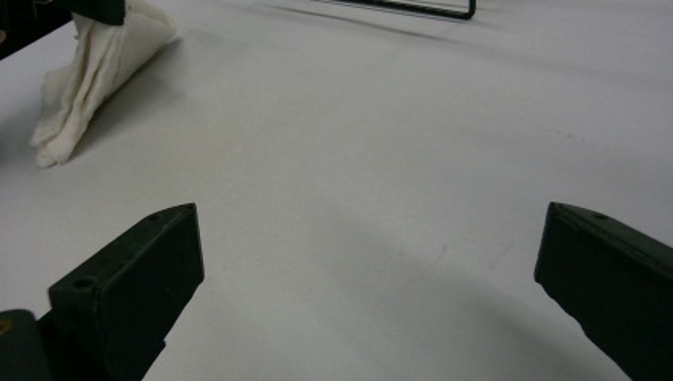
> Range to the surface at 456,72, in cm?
20.5 centimeters.
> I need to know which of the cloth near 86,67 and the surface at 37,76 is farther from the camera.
The surface at 37,76 lies farther out.
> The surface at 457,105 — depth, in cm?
Roughly 18.8 centimeters.
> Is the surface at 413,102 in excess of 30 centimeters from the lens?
No.
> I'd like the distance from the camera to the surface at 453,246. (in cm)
Estimated at 14.0 centimeters.
